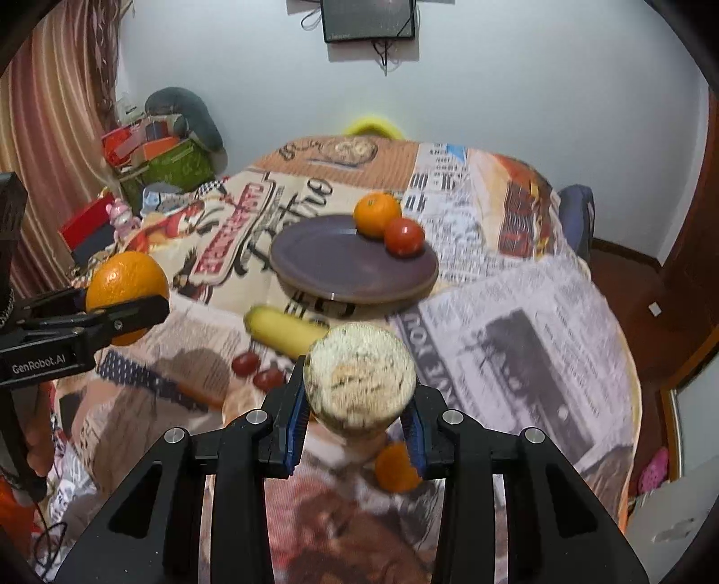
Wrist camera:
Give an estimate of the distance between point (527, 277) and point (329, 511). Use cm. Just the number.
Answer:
31.5
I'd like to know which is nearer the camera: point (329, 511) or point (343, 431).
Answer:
point (343, 431)
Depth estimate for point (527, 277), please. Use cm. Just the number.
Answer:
28.5
